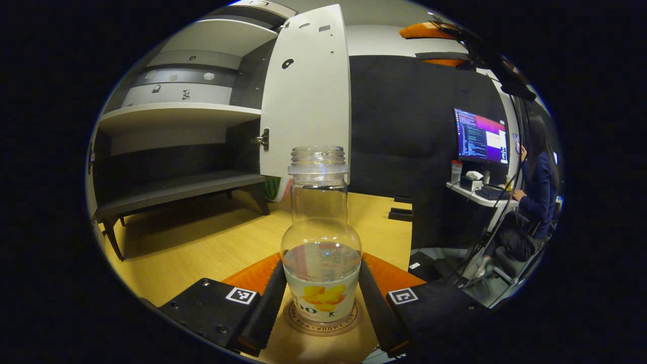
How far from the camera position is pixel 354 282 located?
0.335 feet

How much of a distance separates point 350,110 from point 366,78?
110.9 centimetres

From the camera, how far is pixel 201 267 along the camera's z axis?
0.187 metres

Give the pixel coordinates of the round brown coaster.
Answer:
(349,319)

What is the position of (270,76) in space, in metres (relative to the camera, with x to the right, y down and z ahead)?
(-0.143, -0.335, 0.330)

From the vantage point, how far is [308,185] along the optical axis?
0.095 metres

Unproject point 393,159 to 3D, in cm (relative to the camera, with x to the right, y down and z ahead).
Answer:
(48.8, -19.6, 103.6)

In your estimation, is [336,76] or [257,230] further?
[257,230]

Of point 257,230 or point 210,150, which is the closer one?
point 257,230

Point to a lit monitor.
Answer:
(480, 136)

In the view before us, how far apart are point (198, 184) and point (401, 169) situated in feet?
3.707

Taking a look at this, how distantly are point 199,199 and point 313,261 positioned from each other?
0.660 metres

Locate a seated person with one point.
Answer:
(530, 202)

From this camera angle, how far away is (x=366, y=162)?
41.81 inches

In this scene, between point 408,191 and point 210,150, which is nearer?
point 210,150

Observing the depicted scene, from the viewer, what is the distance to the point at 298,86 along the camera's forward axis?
29.1 centimetres

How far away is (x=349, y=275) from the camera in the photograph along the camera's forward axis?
3.81 inches

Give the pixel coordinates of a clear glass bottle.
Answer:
[321, 242]

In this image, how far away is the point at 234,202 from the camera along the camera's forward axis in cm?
54.0

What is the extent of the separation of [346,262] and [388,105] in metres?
1.206

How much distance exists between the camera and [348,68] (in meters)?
0.233
